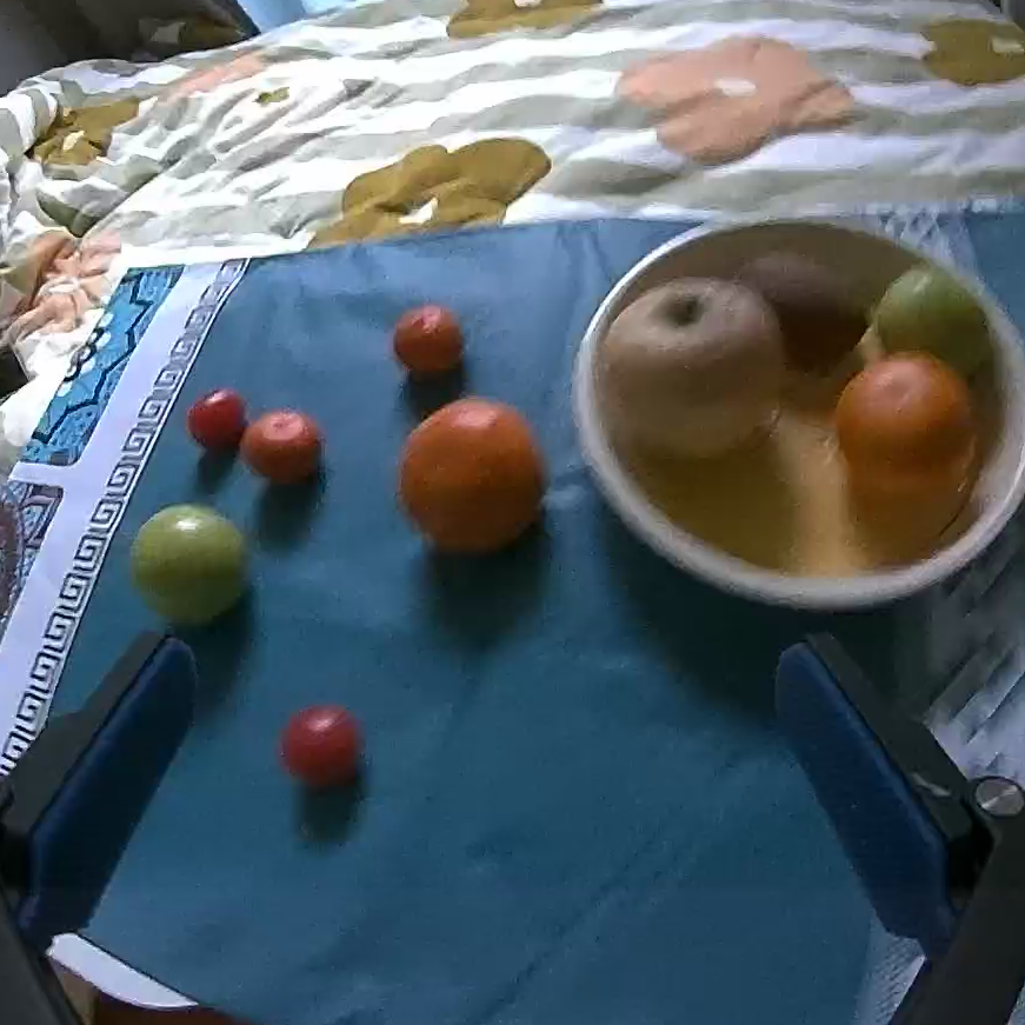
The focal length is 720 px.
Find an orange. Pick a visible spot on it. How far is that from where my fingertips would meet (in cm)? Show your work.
Where the fingertips would meet: pixel (485, 637), depth ~ 12.9 cm
Orange: pixel (467, 461), depth ~ 27.3 cm
Forward = object depth - fingertip depth = 27.3 - 12.9 = 14.4 cm
Right of the fingertips ~ -0.6 cm
Down from the fingertips ~ -2.8 cm
Total distance = sqrt(forward**2 + right**2 + down**2) = sqrt(14.4**2 + (-0.6)**2 + (-2.8)**2) = 14.7 cm
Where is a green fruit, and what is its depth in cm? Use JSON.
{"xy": [186, 552], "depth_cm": 28.9}
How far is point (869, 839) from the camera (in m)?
0.072
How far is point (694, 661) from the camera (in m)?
0.252
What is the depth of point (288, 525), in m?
0.340
